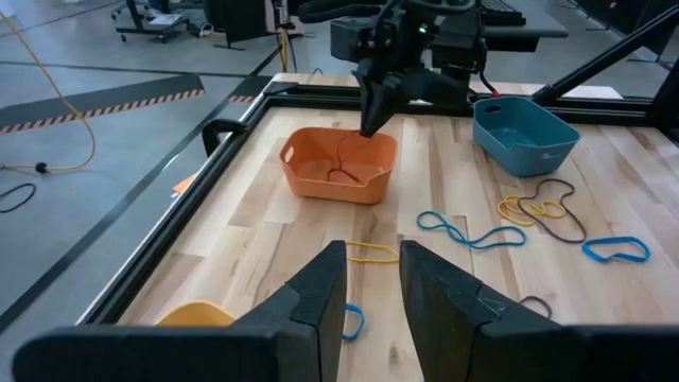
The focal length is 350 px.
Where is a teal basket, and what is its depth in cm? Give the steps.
Location: (510, 123)
Opposite edges: (474, 106), (561, 163)
Size in the image = √((561 − 474)² + (163 − 106)²) = 104 px
True size ≈ 16.3 cm
Distance from the camera = focal length × true size / size in the image = 350 × 16.3 / 104 = 54.9 cm
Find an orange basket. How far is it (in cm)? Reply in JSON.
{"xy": [312, 158], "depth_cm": 53.6}
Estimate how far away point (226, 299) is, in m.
0.362
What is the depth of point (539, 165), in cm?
48.8
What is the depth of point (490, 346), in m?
0.053
